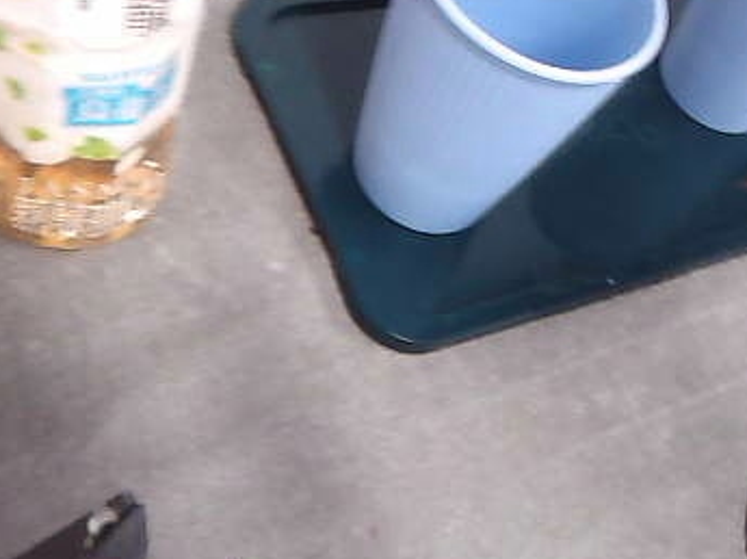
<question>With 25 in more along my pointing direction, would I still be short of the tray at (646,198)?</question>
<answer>No</answer>
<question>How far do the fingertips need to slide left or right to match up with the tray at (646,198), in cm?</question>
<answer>8.2 cm to the right</answer>
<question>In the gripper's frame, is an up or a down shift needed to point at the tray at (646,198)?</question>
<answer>Down</answer>
